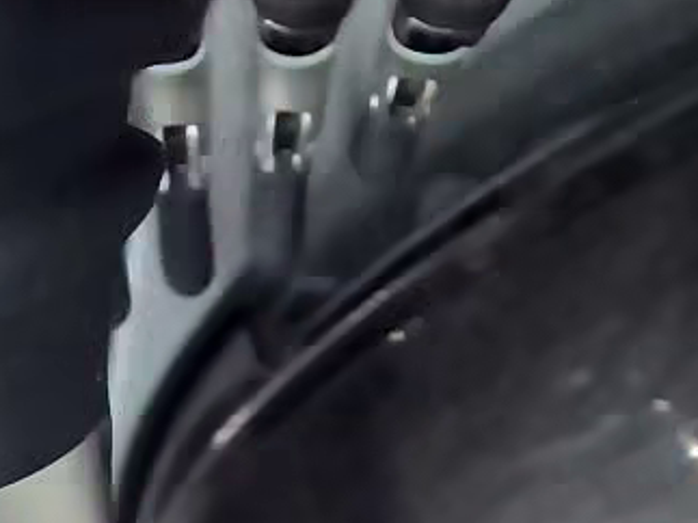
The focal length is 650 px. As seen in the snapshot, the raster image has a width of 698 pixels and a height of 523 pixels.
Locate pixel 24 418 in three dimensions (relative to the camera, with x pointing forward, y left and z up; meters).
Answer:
(0.063, 0.033, -0.016)

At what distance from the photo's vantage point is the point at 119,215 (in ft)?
0.204

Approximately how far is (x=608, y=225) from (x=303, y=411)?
0.255ft

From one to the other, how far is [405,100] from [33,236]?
0.328 feet

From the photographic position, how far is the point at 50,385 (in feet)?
0.207

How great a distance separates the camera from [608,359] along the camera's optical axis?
0.539 feet

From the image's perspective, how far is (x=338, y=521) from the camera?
18.9 centimetres

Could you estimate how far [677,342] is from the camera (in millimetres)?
165

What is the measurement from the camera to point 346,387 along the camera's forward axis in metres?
0.153

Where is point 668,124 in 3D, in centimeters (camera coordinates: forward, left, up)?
(12.6, -5.7, 2.5)

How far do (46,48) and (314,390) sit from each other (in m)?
0.115

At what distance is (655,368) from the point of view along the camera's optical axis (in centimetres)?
17.0

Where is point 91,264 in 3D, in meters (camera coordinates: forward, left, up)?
(0.061, 0.025, 0.000)

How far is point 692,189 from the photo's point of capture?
0.136 meters

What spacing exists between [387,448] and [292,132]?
8.5 centimetres

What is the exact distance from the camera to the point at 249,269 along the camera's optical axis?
15.7 centimetres
